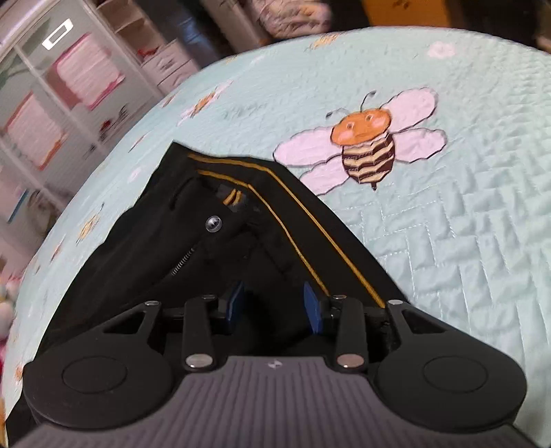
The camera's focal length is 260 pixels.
- point (197, 317) depth value: 8.1 centimetres
- depth separation point (127, 196) to point (273, 58): 8.9 centimetres
- estimated depth of point (429, 261): 13.9 centimetres
